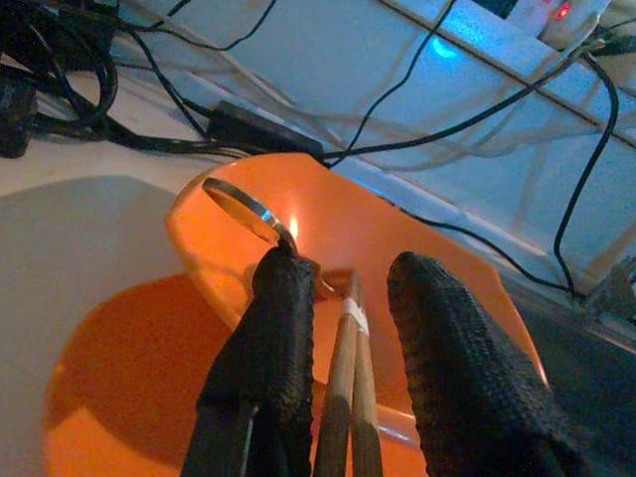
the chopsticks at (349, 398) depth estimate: 9 centimeters
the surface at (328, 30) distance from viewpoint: 44 centimeters
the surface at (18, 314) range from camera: 17 centimeters
